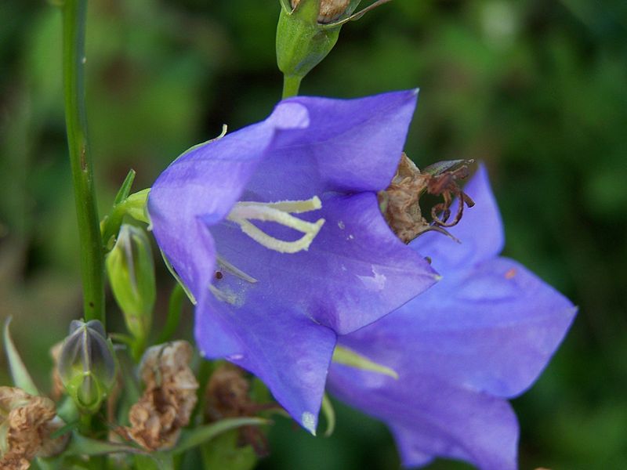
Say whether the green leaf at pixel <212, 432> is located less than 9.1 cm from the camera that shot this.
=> nope
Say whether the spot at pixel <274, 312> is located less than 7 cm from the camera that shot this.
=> nope
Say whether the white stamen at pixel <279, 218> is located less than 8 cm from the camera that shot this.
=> nope
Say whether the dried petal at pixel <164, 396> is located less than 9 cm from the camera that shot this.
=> nope
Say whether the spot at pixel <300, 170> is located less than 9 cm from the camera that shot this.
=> nope
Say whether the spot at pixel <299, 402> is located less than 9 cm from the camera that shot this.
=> nope
